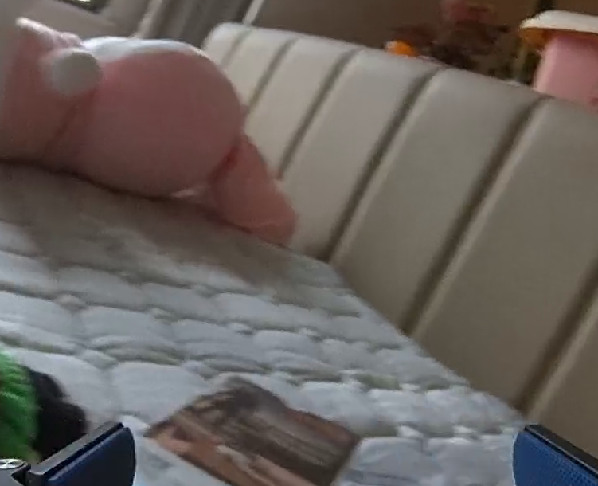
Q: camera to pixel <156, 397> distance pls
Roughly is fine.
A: 32 centimeters.
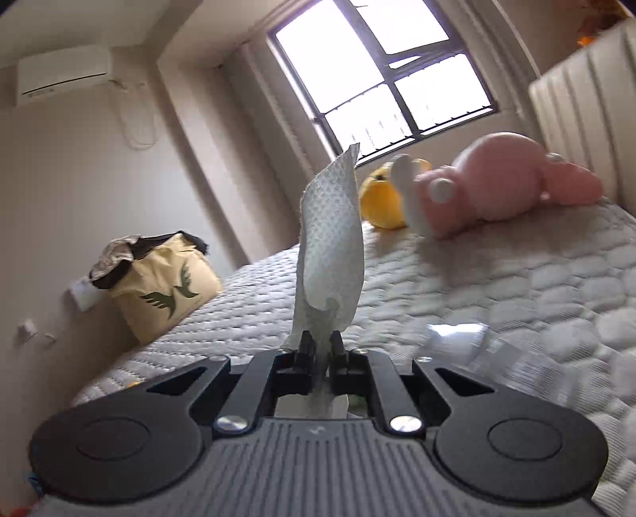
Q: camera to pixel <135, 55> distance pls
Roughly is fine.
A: 157 centimeters.
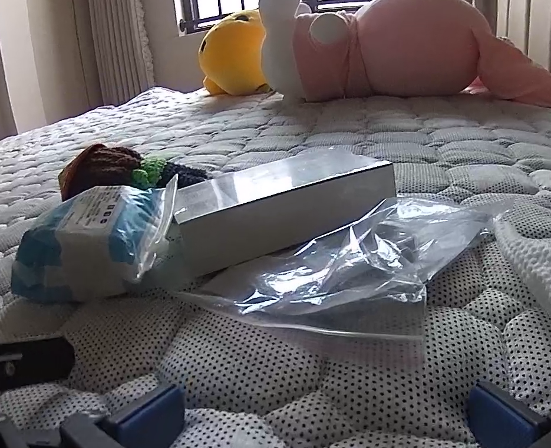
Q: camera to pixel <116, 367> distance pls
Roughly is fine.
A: 17 centimeters.
